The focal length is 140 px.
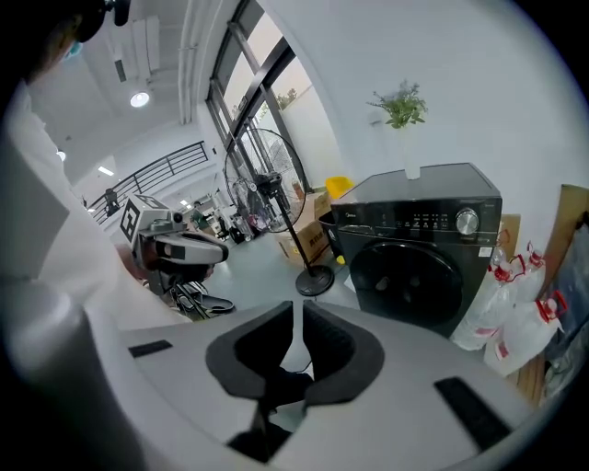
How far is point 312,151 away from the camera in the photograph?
1.666m

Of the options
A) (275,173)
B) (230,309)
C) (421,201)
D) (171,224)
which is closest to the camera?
(171,224)

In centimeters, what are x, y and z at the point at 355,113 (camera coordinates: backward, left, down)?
(-83.2, -45.8, -95.6)

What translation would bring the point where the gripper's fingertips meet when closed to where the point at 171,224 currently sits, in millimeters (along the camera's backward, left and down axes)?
(-74, 197, -71)

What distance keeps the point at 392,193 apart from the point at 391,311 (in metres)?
0.657

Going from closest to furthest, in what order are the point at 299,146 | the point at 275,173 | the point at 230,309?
the point at 275,173 → the point at 230,309 → the point at 299,146

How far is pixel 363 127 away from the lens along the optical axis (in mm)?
857

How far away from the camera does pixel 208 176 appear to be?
416.5 centimetres

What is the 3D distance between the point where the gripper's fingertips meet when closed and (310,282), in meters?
1.385

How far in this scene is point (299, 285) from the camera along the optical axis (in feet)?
4.720

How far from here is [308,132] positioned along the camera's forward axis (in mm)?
1526

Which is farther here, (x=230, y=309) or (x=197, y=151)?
(x=197, y=151)

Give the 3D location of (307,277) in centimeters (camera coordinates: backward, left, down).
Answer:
(-149.8, -12.0, 46.1)

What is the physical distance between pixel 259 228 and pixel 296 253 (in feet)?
6.857

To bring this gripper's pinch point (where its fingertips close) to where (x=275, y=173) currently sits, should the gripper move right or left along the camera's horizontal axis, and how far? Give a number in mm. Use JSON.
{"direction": "left", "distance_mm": 159}

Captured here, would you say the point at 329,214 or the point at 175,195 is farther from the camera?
the point at 175,195

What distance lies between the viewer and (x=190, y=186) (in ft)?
13.301

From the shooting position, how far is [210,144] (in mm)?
3371

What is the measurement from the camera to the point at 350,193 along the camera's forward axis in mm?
631

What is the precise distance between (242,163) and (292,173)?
6.588 ft

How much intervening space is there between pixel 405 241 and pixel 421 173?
0.345 m

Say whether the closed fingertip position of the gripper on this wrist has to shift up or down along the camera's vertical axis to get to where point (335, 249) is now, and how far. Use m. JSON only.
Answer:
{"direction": "down", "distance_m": 0.104}

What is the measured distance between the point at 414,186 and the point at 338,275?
115.2 centimetres

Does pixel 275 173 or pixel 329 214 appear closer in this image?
pixel 275 173

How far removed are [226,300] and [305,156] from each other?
2198 mm

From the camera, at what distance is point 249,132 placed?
7.764 feet

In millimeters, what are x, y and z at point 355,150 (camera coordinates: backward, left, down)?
(-1020, -497, -724)
